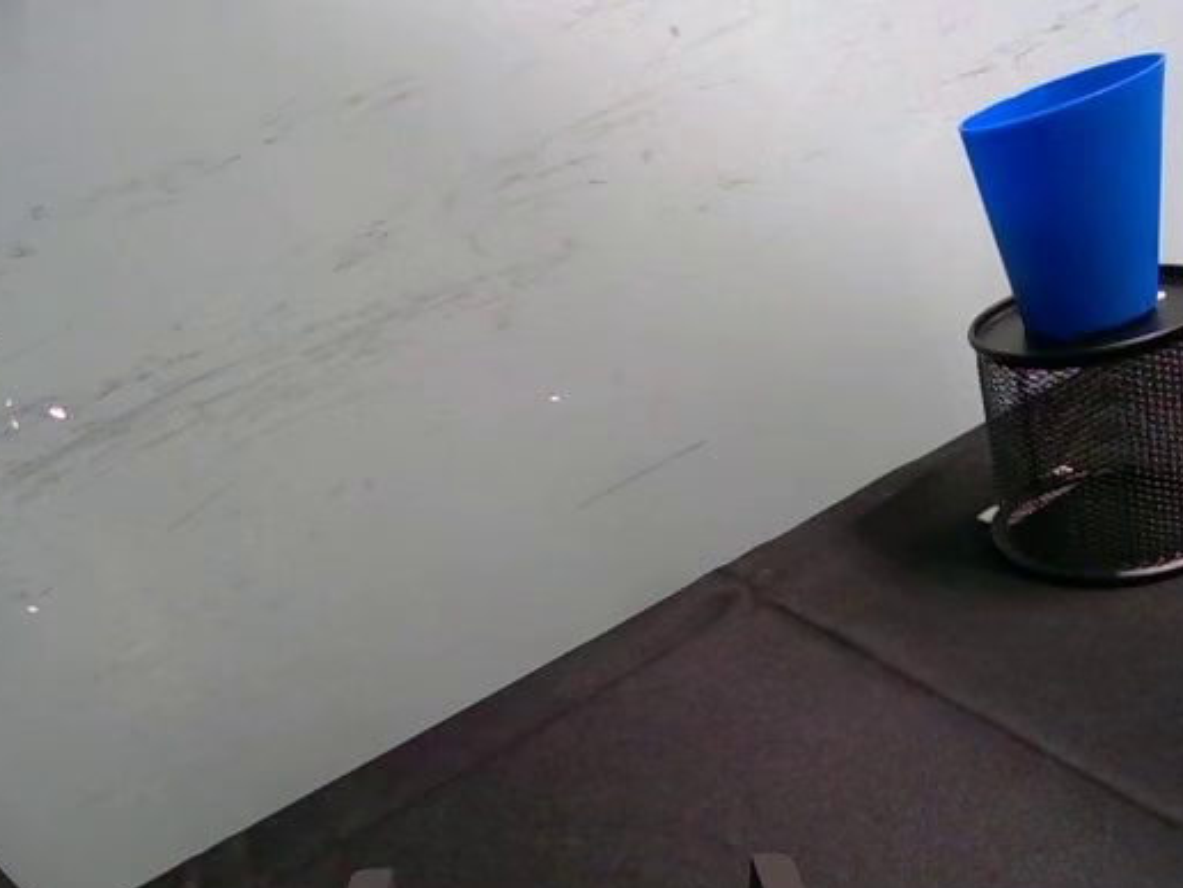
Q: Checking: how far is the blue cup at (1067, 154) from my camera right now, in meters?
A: Around 0.296 meters
